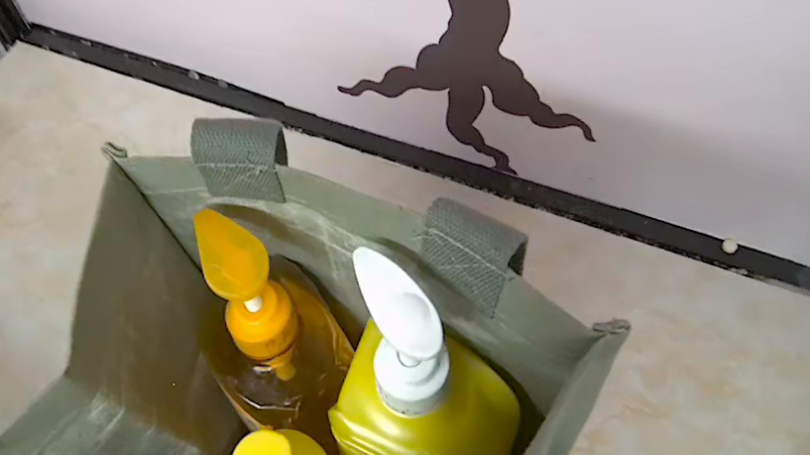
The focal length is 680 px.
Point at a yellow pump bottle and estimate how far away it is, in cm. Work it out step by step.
Pixel: (424, 417)
Edges: (341, 391), (519, 418)
Size in the image = sqrt((519 - 341)^2 + (418 - 391)^2) = 180 px
Physical size ≈ 9.2 cm
Depth = focal length * physical size / size in the image = 680 * 9.2 / 180 = 34.8 cm
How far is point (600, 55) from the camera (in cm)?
53.9
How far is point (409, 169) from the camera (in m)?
0.67
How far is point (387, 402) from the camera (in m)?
0.31
